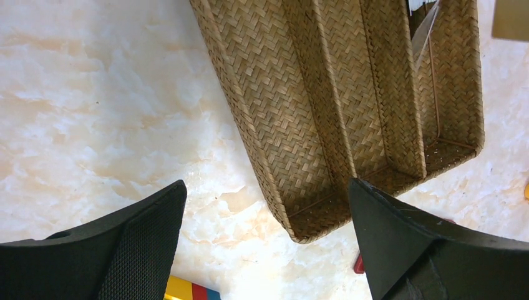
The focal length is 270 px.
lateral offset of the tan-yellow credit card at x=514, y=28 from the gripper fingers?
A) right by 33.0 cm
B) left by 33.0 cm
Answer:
A
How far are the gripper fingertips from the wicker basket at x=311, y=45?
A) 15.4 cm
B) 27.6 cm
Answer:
A
